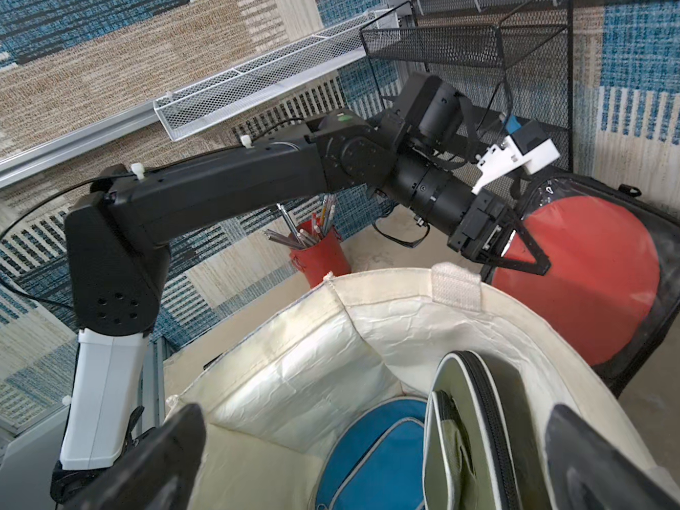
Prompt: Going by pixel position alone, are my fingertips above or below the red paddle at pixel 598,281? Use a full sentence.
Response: The fingertips appear below the red paddle at pixel 598,281 in the shot.

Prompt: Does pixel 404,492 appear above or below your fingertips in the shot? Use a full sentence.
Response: In the shot, pixel 404,492 is below the fingertips.

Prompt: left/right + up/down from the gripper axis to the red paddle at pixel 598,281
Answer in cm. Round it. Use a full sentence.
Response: In the gripper frame, pointing the fingers straight at the red paddle at pixel 598,281 calls for a shift of 22 cm to the right and 11 cm down.

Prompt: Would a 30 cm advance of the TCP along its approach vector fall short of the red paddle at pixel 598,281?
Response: no

